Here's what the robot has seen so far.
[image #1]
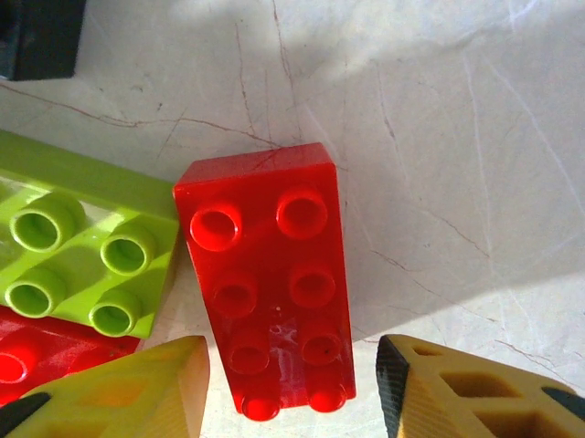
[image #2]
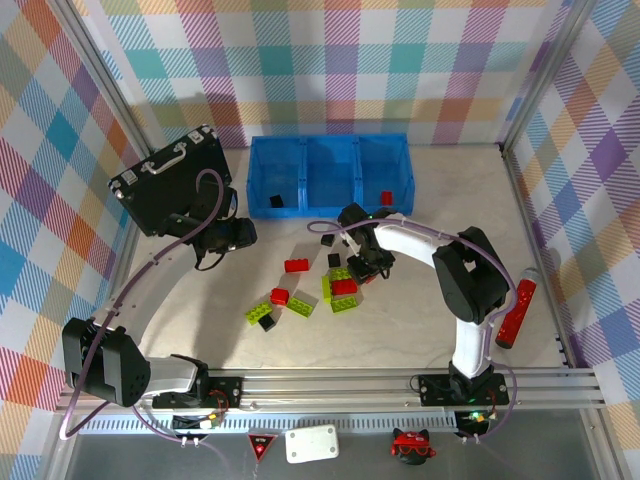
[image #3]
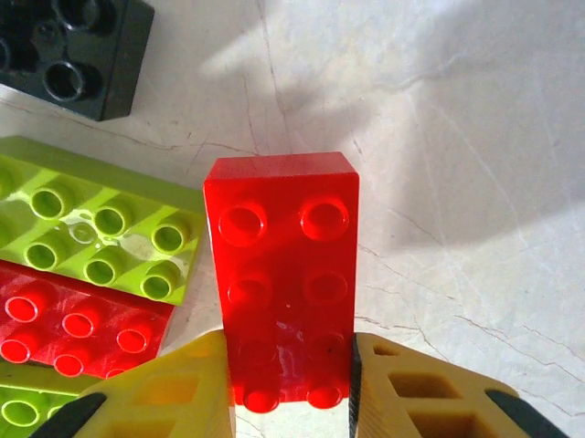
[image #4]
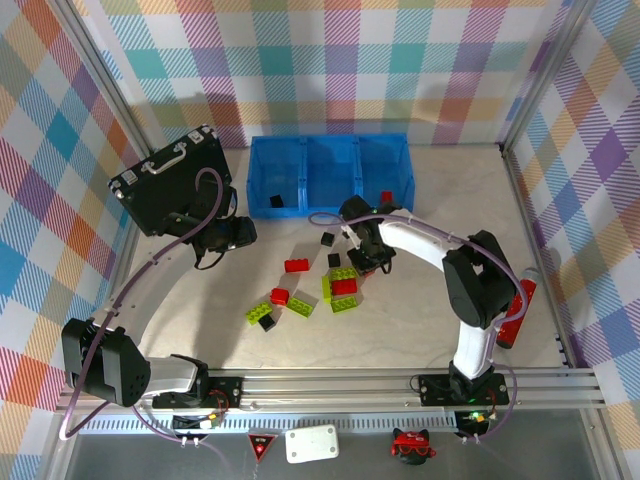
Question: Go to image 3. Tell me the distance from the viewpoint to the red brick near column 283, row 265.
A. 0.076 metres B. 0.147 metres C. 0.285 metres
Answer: A.

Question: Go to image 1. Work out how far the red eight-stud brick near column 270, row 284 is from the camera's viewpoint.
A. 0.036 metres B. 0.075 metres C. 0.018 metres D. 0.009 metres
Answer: B.

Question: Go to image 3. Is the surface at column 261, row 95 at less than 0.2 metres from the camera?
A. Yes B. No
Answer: A.

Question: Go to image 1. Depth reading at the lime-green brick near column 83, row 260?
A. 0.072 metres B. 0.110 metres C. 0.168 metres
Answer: A.

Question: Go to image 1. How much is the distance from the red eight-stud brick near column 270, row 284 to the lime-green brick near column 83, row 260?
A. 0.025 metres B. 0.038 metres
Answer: B.

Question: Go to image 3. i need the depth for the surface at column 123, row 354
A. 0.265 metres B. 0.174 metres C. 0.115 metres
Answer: C.

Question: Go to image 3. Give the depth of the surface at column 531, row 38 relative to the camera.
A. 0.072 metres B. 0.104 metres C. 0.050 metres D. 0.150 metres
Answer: B.

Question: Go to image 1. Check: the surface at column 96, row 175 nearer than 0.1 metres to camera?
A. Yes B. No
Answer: A.

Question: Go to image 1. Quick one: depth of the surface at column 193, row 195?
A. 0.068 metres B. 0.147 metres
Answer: A.

